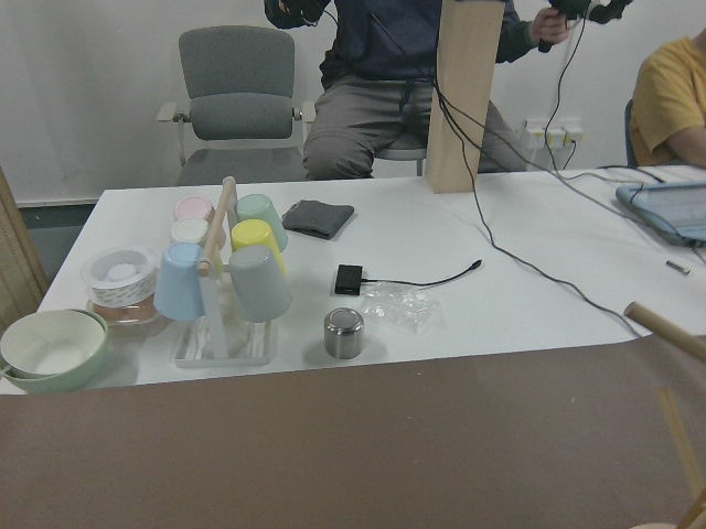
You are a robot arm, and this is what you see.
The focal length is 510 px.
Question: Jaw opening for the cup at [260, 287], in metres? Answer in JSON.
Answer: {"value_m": 0.061}

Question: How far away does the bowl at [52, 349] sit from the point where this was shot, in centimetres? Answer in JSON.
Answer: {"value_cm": 68.3}

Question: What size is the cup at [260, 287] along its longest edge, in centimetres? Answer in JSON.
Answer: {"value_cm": 10.0}

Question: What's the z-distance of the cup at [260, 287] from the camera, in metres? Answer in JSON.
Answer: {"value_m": 0.643}

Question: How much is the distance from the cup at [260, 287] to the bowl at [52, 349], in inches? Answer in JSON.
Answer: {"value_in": 11.8}

